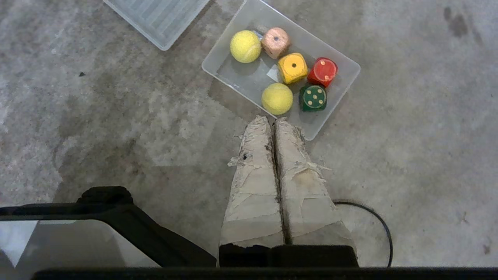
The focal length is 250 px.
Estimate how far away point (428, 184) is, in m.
0.54
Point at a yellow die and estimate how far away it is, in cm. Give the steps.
Position in the image: (293, 67)
Endpoints: (287, 54), (297, 80)
Span in pixels = √((297 − 287)² + (80 − 54)²) = 28 px
Real span ≈ 5.4 cm
Depth = focal length × real span ÷ span in pixels = 250 × 5.4 ÷ 28 = 48.2 cm
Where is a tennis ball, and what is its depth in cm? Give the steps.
Position in the image: (244, 43)
Endpoints: (240, 31), (250, 61)
Span in pixels = √((250 − 240)² + (61 − 31)²) = 32 px
Real span ≈ 6.3 cm
Depth = focal length × real span ÷ span in pixels = 250 × 6.3 ÷ 32 = 49.2 cm
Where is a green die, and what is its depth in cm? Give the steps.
Position in the image: (312, 92)
Endpoints: (298, 99), (326, 97)
Span in pixels = √((326 − 298)² + (99 − 97)²) = 28 px
Real span ≈ 5.4 cm
Depth = focal length × real span ÷ span in pixels = 250 × 5.4 ÷ 28 = 48.2 cm
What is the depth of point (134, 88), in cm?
56.9
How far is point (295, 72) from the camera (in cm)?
49.9
